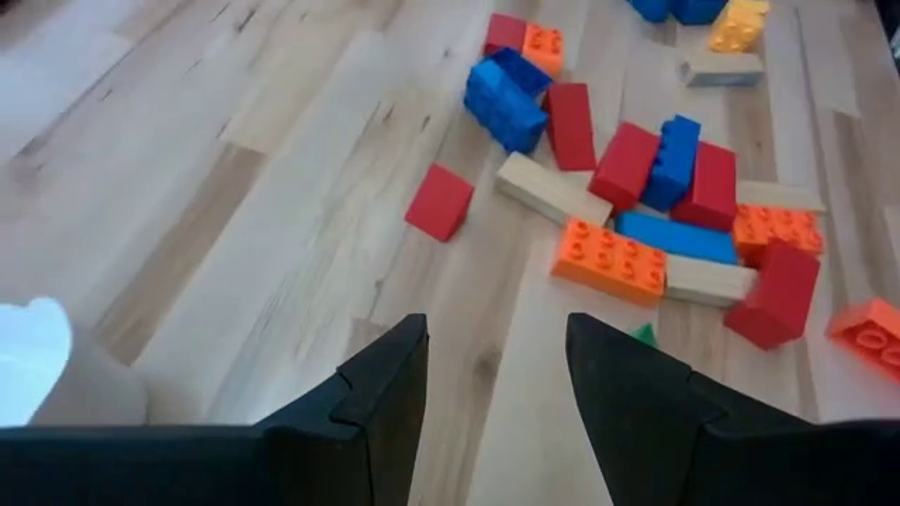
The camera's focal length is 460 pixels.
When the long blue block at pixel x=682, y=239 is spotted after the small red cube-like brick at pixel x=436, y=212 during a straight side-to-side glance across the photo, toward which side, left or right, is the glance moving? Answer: right
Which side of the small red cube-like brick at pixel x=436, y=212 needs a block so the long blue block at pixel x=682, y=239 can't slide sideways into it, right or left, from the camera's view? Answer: right
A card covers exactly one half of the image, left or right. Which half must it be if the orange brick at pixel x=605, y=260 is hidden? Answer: right
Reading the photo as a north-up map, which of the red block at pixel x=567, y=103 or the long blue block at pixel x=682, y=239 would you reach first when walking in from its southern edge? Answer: the long blue block
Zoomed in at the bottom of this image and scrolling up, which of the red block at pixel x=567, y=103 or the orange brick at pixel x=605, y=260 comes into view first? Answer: the orange brick
